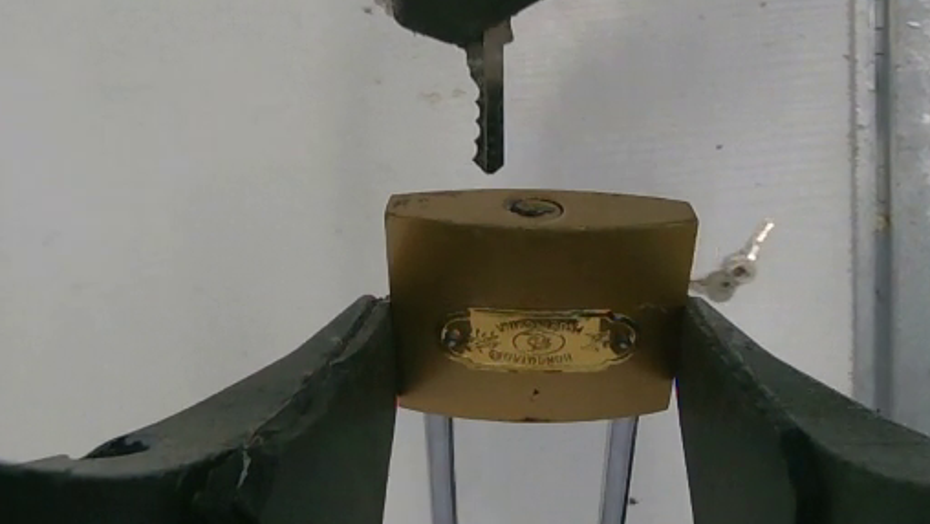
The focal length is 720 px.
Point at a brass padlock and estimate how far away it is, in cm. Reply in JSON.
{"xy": [537, 301], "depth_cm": 13.3}
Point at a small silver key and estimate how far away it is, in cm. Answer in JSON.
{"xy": [486, 54], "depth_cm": 12.4}
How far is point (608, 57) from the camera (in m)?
0.348
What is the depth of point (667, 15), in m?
0.344
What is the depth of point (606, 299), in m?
0.134
